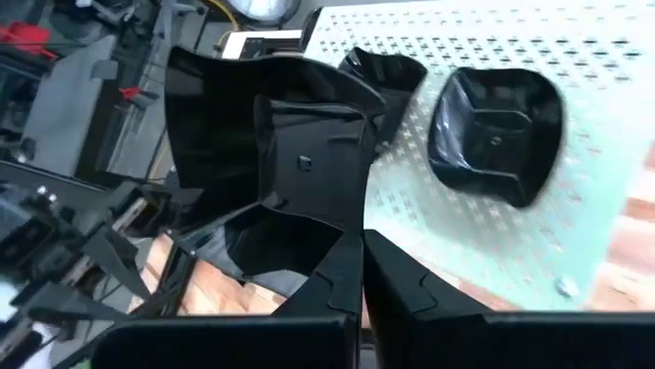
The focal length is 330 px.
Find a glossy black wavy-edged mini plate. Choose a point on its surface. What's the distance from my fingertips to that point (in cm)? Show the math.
Where the fingertips would meet: pixel (366, 241), depth ≈ 10.9 cm
Glossy black wavy-edged mini plate: pixel (496, 126), depth ≈ 23.6 cm
Forward = object depth - fingertip depth = 23.6 - 10.9 = 12.7 cm
Right of the fingertips ≈ 10.5 cm
Down from the fingertips ≈ -5.9 cm
Distance = √(forward² + right² + down²) = √(12.7² + 10.5² + (-5.9)²) = 17.5 cm
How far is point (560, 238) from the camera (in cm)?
20.6
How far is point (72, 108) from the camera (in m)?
0.90
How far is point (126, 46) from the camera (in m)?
3.23
